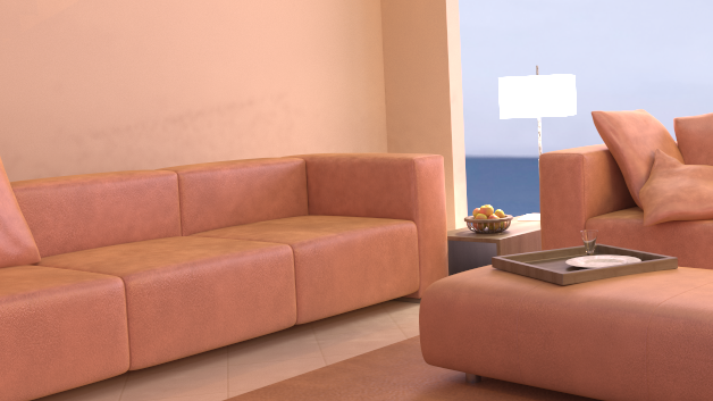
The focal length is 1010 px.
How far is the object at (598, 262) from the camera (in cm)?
323.1
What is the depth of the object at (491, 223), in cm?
485.4
